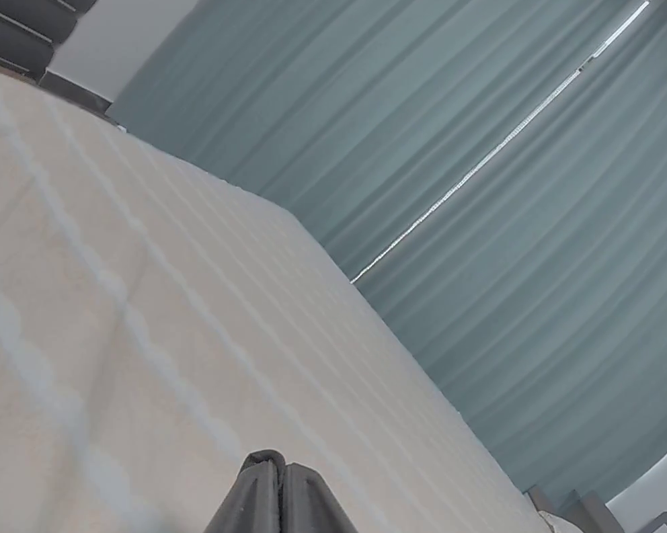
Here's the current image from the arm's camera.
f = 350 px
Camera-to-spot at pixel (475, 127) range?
About 1.4 m

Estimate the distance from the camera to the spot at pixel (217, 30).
About 1.6 m

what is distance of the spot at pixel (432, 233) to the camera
About 1.4 m

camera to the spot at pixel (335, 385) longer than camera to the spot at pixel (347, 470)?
Yes

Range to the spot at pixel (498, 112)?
About 1.4 m

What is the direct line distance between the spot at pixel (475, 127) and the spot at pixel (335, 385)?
About 1.4 m

